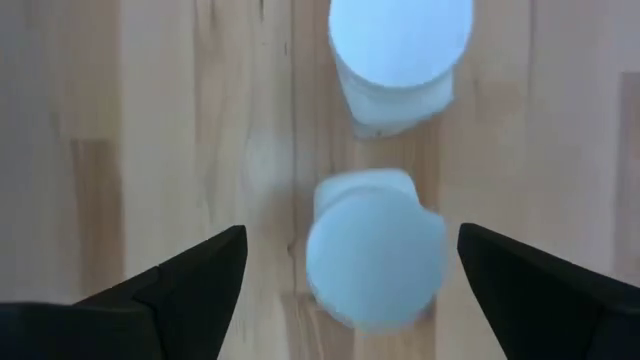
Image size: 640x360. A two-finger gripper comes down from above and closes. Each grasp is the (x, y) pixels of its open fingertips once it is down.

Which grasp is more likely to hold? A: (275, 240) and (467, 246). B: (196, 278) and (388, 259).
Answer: A

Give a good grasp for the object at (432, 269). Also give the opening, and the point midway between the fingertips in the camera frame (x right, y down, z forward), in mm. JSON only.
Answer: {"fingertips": [[286, 230], [456, 236]], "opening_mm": 59, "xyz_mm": [16, 17, 113]}

